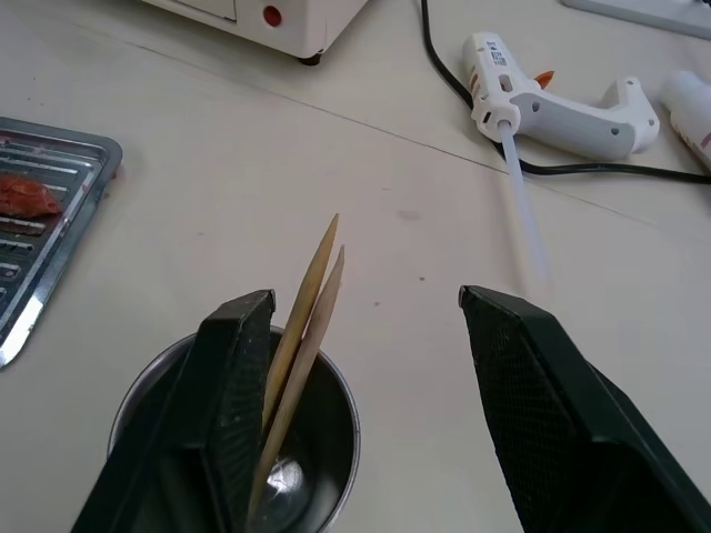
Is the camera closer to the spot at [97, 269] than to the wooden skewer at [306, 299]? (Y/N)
N
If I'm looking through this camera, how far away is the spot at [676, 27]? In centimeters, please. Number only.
43.7
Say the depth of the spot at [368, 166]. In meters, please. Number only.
0.301
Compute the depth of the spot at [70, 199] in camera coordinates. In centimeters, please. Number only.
24.3
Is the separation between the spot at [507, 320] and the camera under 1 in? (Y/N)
N
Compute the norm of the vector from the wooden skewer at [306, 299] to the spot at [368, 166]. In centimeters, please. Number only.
19.7
